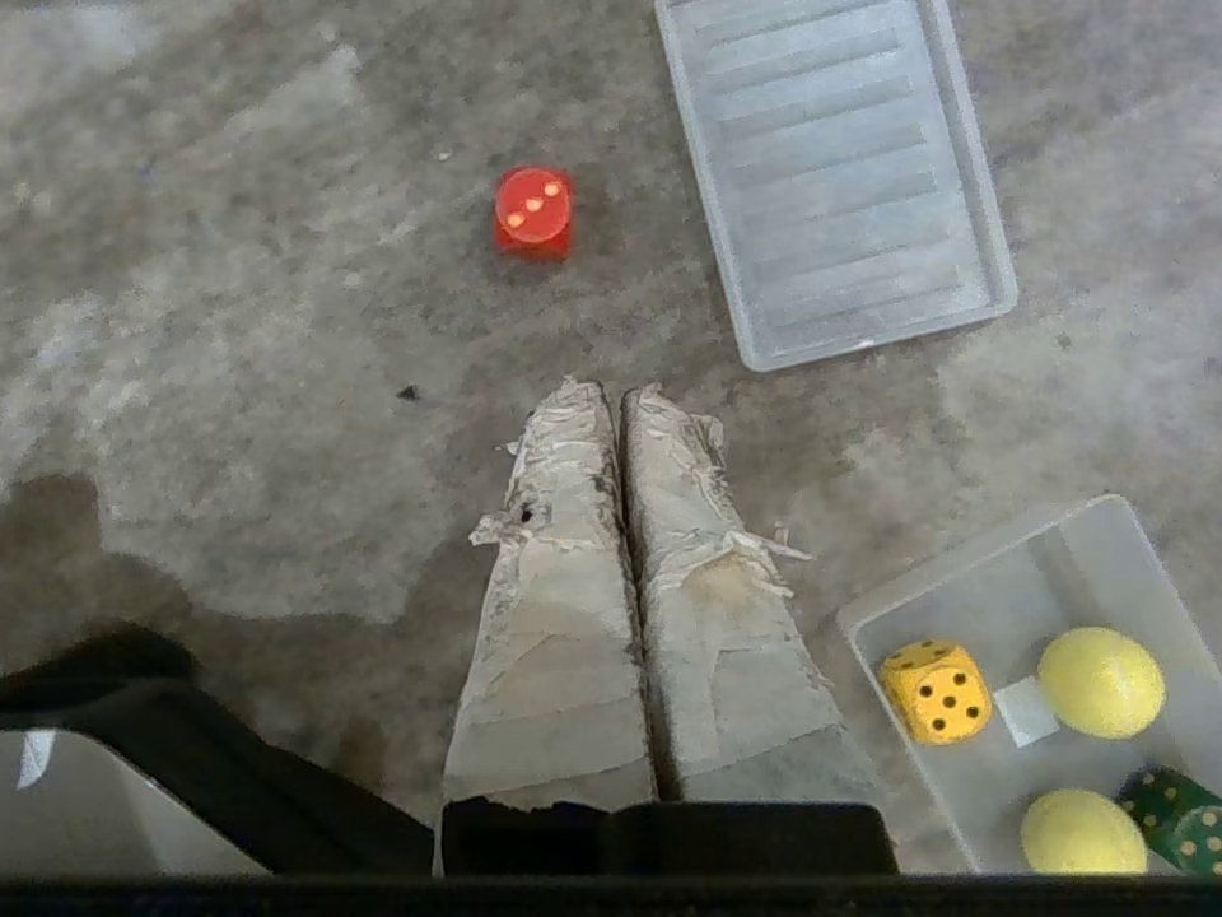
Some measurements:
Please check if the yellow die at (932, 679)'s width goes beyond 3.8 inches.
nope
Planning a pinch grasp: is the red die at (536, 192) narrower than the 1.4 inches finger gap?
nope
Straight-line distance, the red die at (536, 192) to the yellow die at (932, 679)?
15.2 inches
